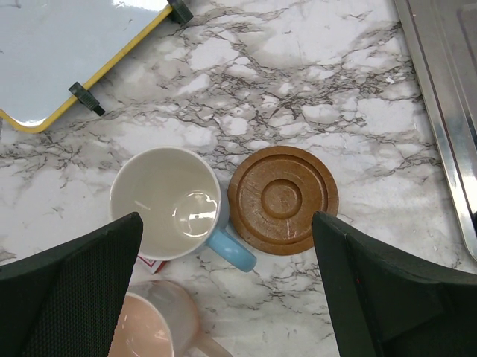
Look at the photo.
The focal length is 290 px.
> To get the pink cup seen at (x=145, y=331) out of the picture by the longest sideways route, do I slide it left or right?
right
> If you covered the half of the photo that doesn't show the pink cup seen at (x=145, y=331), which half would stay visible, right or left?
left
> On a round trip from its current spot to the blue cup seen at (x=166, y=201) and back, does the gripper's outbound leg head left in the camera view?
yes
> Is the blue cup seen at (x=166, y=201) inside a full-height crop that spans from the image's left edge to the gripper?
yes
